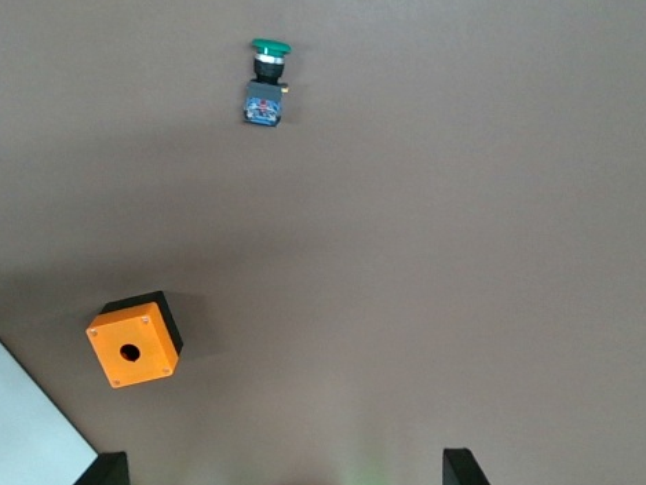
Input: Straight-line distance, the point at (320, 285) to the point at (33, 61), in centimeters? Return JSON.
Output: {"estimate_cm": 37.5}
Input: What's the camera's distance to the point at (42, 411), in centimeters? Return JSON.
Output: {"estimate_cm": 63.1}
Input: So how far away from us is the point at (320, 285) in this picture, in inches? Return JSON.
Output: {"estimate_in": 24.5}
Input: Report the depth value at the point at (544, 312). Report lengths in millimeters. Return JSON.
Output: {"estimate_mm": 644}
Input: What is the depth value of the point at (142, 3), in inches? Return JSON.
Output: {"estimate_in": 20.3}
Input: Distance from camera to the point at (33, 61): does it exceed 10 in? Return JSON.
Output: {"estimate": true}
